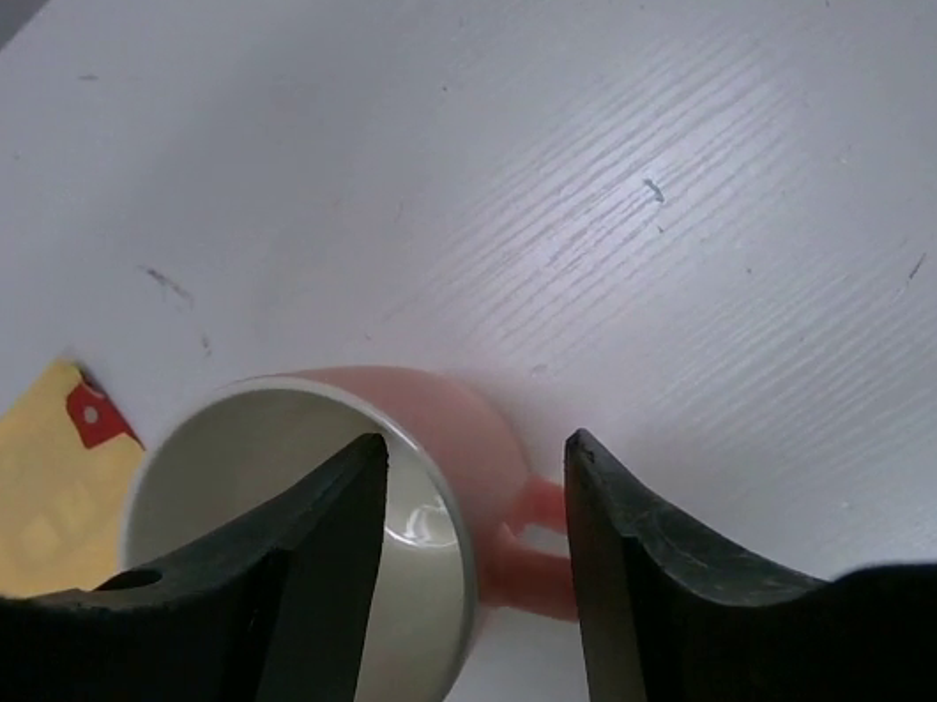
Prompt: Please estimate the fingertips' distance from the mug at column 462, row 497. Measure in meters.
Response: Distance is 0.011 meters.

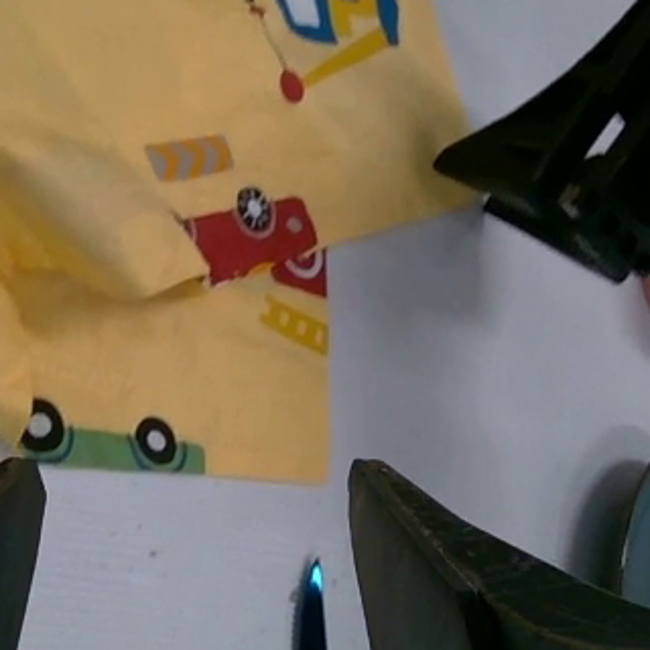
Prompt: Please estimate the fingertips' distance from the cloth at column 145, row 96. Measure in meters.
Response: Distance is 0.190 meters.

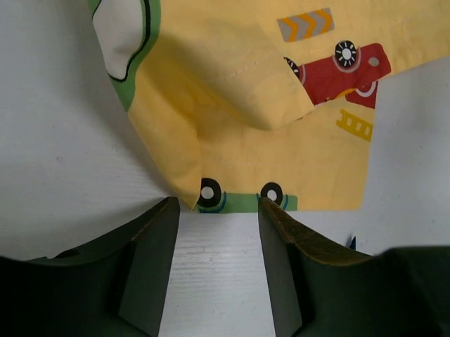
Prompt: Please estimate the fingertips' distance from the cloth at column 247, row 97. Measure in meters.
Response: Distance is 0.060 meters.

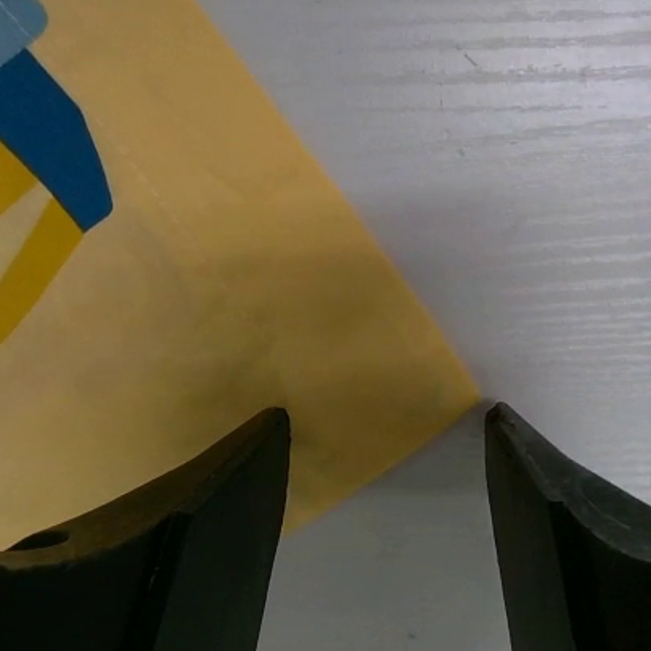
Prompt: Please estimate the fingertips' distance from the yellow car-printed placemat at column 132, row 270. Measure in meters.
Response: Distance is 0.067 meters.

